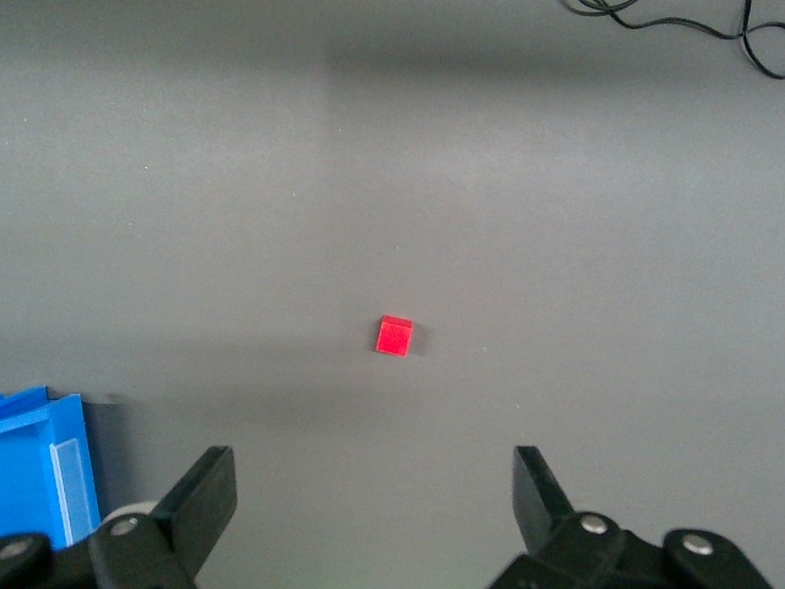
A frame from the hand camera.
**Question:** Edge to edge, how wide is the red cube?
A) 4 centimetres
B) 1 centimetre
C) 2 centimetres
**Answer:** A)

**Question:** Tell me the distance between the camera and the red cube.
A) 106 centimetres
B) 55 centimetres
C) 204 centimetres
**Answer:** B)

